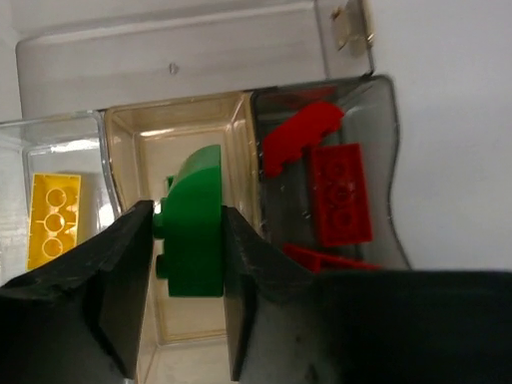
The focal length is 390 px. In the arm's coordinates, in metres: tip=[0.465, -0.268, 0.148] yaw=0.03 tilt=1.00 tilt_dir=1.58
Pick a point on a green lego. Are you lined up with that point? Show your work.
Green lego: pixel (196, 210)
Where the gripper would land if it went straight down: (184, 212)
Error right in the image ≈ 0.005 m
Error up in the image ≈ 0.001 m
Image right, in the arm's axes = (cos(yaw), sin(yaw)) = (cos(0.03), sin(0.03)) = (1.000, 0.030)
Image up, in the arm's axes = (-sin(yaw), cos(yaw)) = (-0.030, 1.000)
Move = error right · image right + error up · image up = 0.005 · (1.000, 0.030) + 0.001 · (-0.030, 1.000) = (0.005, 0.001) m
Goal = tip + move = (0.465, -0.268) + (0.005, 0.001) = (0.470, -0.267) m
Distance to move = √(0.005² + 0.001²) = 0.005 m
Lined up (within 0.02 m)? 0.005 < 0.02, so yes
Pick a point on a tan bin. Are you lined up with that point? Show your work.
Tan bin: pixel (181, 340)
Where the gripper would land if it went straight down: (184, 212)
Error right in the image ≈ -0.004 m
Error up in the image ≈ -0.088 m
Image right, in the arm's axes = (cos(yaw), sin(yaw)) = (cos(0.03), sin(0.03)) = (1.000, 0.030)
Image up, in the arm's axes = (-sin(yaw), cos(yaw)) = (-0.030, 1.000)
Move = error right · image right + error up · image up = -0.004 · (1.000, 0.030) + (-0.088) · (-0.030, 1.000) = (-0.001, -0.088) m
Goal = tip + move = (0.465, -0.268) + (-0.001, -0.088) = (0.464, -0.356) m
Distance to move = √((-0.001)² + (-0.088)²) = 0.088 m
Lined up (within 0.02 m)? 0.088 ≥ 0.02, so no
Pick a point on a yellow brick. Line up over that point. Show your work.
Yellow brick: pixel (53, 215)
Where the gripper would land if it went straight down: (184, 212)
Error right in the image ≈ -0.085 m
Error up in the image ≈ -0.002 m
Image right, in the arm's axes = (cos(yaw), sin(yaw)) = (cos(0.03), sin(0.03)) = (1.000, 0.030)
Image up, in the arm's axes = (-sin(yaw), cos(yaw)) = (-0.030, 1.000)
Move = error right · image right + error up · image up = -0.085 · (1.000, 0.030) + (-0.002) · (-0.030, 1.000) = (-0.085, -0.005) m
Goal = tip + move = (0.465, -0.268) + (-0.085, -0.005) = (0.380, -0.273) m
Distance to move = √((-0.085)² + (-0.005)²) = 0.085 m
Lined up to begin with (within 0.02 m)? 0.085 ≥ 0.02, so no
